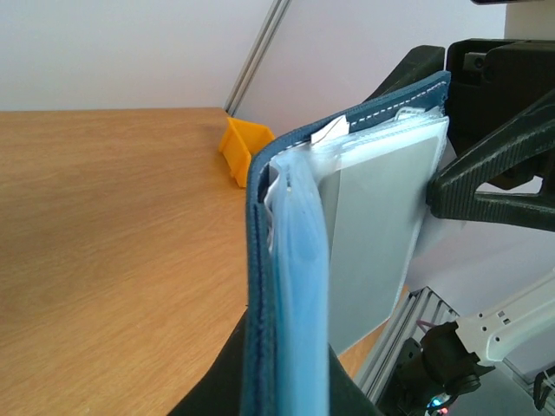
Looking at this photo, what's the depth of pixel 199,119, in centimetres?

87.4cm

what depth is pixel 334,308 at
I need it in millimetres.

115mm

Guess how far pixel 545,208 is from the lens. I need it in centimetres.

12.8cm

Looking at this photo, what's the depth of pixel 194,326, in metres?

0.461m

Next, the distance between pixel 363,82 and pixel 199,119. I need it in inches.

16.4in

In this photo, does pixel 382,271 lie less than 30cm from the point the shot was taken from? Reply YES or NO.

YES

